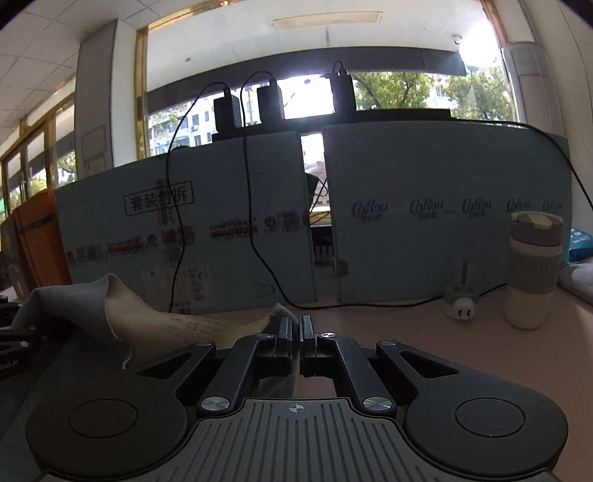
Guess how far the point at [245, 169] is from the lens. -> I'd estimate 15.6 inches.
depth from camera for the point at [359, 53] -> That's 111.9 inches.
Now determine: the point at [357, 266] or the point at [221, 78], which is farther from the camera? -> The point at [221, 78] is the more distant one.
Give me the range from the camera to the point at [445, 119]. -> The depth is 14.1 inches.
What's the z-distance of the point at [468, 235] from the camera? -> I'd say 14.8 inches.
I'd like the distance from the camera to the point at [137, 71]. -> It's roughly 69.9 inches from the lens.
How much is the distance from the point at [137, 71] to the point at [359, 53]? -> Roughly 105.4 inches.
